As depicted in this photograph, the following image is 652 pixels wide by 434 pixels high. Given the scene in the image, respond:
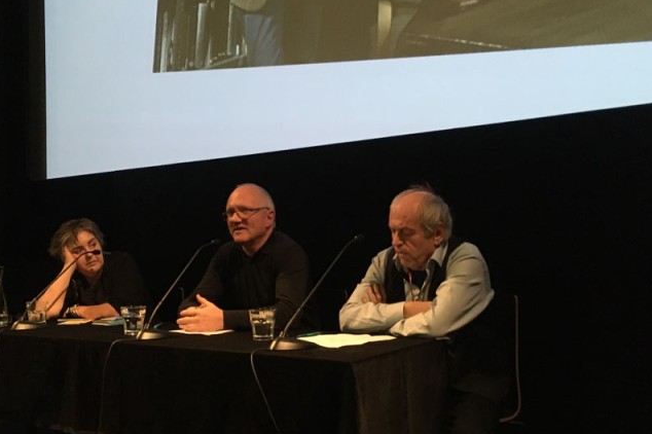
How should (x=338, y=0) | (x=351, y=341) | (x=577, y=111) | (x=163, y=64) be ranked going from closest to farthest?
(x=351, y=341), (x=577, y=111), (x=338, y=0), (x=163, y=64)

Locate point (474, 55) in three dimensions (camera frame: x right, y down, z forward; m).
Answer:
(0.54, -0.59, 2.72)

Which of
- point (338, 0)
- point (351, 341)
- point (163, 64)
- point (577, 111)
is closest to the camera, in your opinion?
point (351, 341)

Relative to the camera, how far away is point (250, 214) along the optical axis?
8.83 ft

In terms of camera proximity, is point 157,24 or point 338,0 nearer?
point 338,0

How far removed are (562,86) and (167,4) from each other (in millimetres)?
2146

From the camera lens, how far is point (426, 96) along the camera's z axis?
285 centimetres

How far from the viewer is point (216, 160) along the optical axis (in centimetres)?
368

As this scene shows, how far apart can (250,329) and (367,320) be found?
400 mm

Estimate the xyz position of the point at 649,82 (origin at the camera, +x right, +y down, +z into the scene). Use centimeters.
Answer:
(100, -42, 235)

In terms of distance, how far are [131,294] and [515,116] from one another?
5.43ft

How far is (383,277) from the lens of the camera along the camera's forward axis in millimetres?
2437

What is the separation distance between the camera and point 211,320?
90.8 inches

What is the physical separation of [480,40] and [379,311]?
3.64ft

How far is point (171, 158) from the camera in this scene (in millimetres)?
3700

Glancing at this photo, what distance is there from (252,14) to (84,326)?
1633mm

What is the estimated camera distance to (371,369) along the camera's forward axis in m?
1.67

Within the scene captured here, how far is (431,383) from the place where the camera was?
1.93 m

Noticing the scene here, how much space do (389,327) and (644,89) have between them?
1.10 metres

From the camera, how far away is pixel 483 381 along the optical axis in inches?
85.1

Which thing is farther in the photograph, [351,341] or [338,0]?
[338,0]

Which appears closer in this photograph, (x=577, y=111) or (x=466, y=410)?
(x=466, y=410)

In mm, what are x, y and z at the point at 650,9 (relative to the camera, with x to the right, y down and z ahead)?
(990, -633, 2316)
